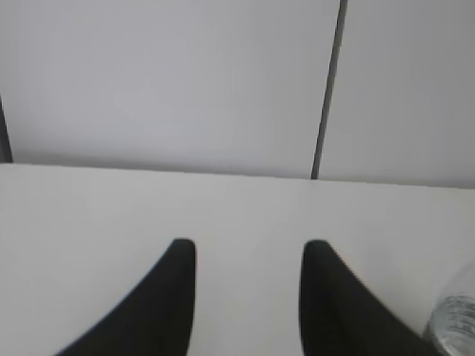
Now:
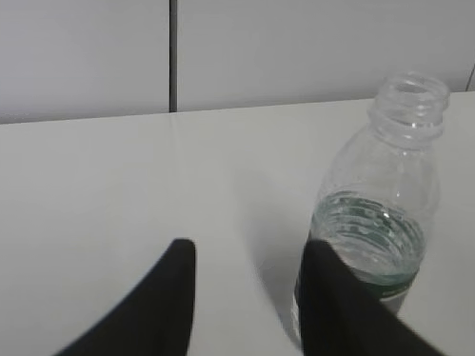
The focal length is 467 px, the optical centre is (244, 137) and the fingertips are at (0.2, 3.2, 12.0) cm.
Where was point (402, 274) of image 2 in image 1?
out of view
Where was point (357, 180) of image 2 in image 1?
[474, 290]
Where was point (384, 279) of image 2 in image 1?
out of view
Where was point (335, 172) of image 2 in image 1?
[456, 281]
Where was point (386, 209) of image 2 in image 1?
out of view
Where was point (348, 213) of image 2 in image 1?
[463, 314]
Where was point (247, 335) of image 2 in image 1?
out of view
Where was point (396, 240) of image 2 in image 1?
out of view
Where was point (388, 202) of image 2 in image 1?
out of view
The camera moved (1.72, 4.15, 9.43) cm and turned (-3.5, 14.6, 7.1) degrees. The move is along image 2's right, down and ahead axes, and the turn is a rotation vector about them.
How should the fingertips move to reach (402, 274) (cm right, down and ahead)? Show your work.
Match in image 1: out of view, so can't triangulate
Estimated depth ≈ 22.8 cm
Right of the camera = (x - centre x) × depth / focal length = (402 - 244) × 22.8 / 467 = 7.7 cm
Down from the camera = (y - centre y) × depth / focal length = (274 - 137) × 22.8 / 467 = 6.7 cm
From the fingertips = (right, down, depth) - fingertips = (7.7, 6.7, 22.8) - (0.2, 3.2, 12.0) = (7.5, 3.5, 10.8) cm
Is that point where the fingertips would close? no
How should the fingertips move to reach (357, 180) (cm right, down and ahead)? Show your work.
Match in image 1: (474, 290)
Lens distortion: small
Corrected for the turn = (474, 290) rotated by (3.5, -14.6, -7.1) degrees = (351, 228)
Disparity in y = 228 - 180 = 48 px
Pixels from centre = 228 - 137 = 91 px
Depth = (focal length × move down - pixels from centre × move ahead) / disparity = (467 × 4.15 - 91 × 9.43) / 48 = (1938.05 - 858.13) / 48 = 1079.92 / 48 = 22.5 cm
Right of the camera = (x - centre x) × depth / focal length = (357 - 244) × 22.5 / 467 = 5.4 cm
Down from the camera = (y - centre y) × depth / focal length = (180 - 137) × 22.5 / 467 = 2.1 cm
From the fingertips = (right, down, depth) - fingertips = (5.4, 2.1, 22.5) - (0.2, 3.2, 12.0) = (5.2, -1.1, 10.5) cm
Is that point where the fingertips would close? no
